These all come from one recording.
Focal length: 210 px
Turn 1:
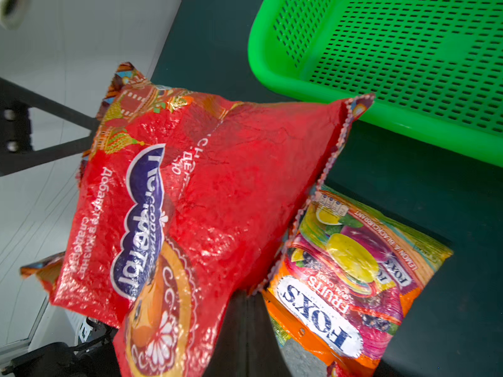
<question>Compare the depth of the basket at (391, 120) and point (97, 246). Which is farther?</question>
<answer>The basket at (391, 120).</answer>
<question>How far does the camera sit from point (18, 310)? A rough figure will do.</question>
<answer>19 inches.</answer>
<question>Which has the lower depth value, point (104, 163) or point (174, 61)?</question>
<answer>Point (104, 163).</answer>
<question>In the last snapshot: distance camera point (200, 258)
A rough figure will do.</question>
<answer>4 inches.</answer>
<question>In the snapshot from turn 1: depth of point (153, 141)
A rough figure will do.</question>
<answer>6 inches.</answer>
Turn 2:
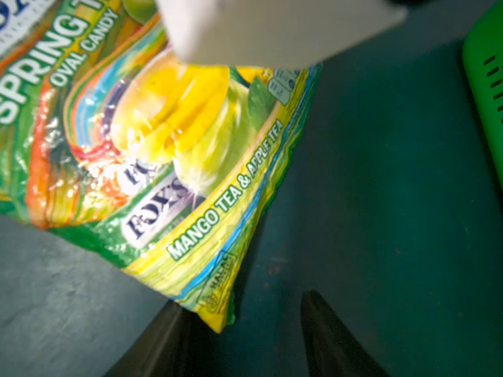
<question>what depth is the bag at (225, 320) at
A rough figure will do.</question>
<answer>3 inches.</answer>
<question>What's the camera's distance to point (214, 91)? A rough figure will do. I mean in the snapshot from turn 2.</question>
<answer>3 inches.</answer>
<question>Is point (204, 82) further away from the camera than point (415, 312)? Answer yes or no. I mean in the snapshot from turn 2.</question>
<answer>No.</answer>
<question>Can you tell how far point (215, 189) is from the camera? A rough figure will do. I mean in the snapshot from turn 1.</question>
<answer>4 inches.</answer>
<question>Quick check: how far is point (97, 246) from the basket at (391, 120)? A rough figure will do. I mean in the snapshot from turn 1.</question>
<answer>10 inches.</answer>
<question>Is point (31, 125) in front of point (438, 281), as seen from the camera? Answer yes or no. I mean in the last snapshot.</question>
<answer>Yes.</answer>
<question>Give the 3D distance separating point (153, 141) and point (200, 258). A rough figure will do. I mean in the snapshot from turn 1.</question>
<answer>4 inches.</answer>
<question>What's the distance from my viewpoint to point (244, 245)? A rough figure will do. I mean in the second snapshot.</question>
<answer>3 inches.</answer>
